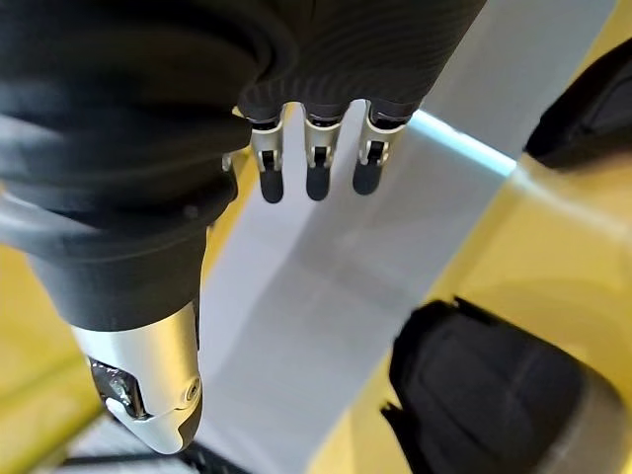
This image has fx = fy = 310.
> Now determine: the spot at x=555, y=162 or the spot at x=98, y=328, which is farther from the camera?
Farther: the spot at x=555, y=162
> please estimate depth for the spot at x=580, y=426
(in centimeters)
That's 19.5 cm.
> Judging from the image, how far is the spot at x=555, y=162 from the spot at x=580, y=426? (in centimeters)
approx 31.9 cm
